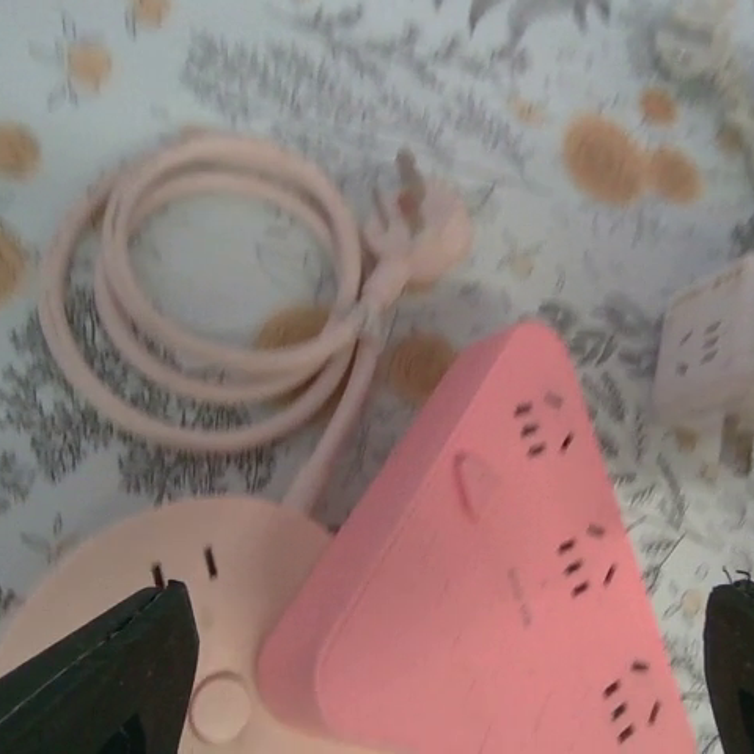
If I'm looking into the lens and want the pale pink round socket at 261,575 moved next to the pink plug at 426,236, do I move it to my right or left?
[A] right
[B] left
B
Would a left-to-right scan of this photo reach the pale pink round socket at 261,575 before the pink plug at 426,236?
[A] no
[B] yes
B
